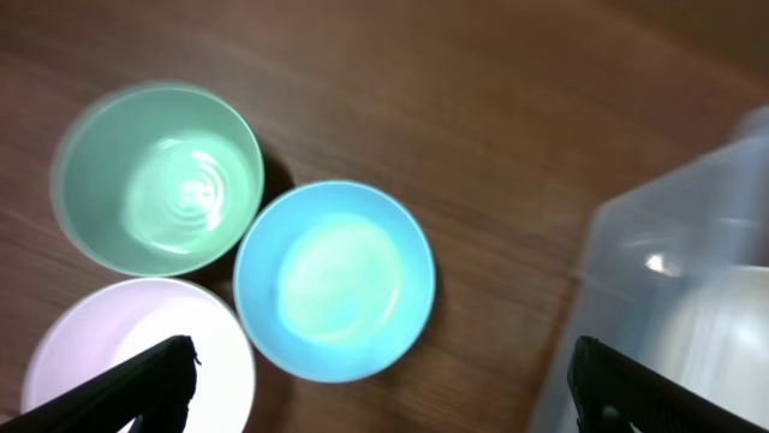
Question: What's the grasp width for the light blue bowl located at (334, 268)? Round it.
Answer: 0.12 m

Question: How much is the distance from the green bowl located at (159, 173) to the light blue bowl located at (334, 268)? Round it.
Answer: 0.14 m

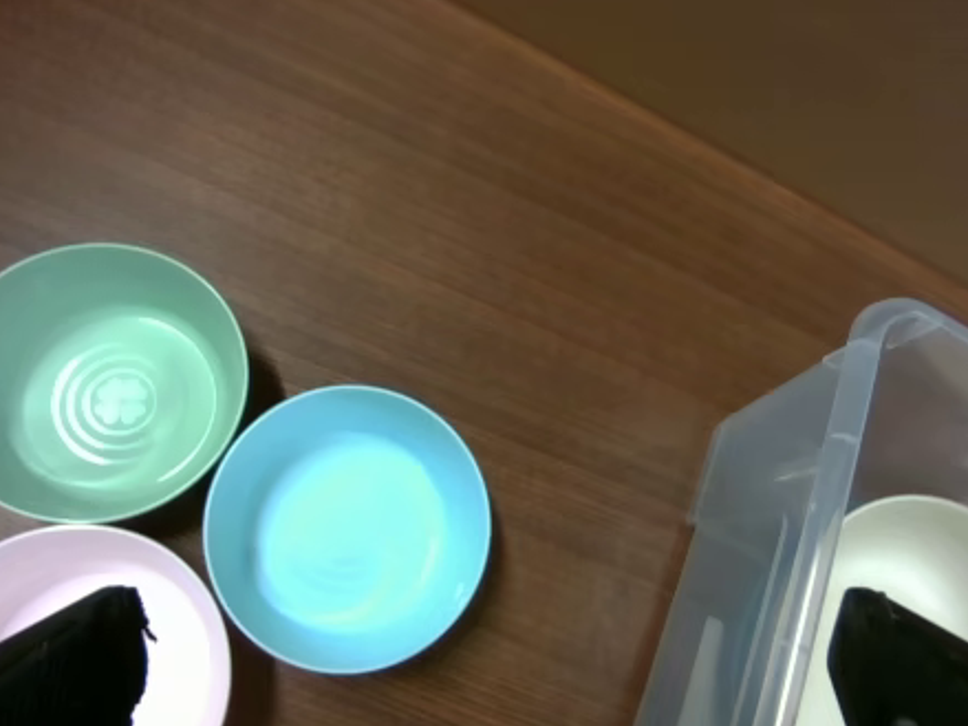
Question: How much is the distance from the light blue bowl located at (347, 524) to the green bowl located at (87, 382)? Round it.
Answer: 0.14 m

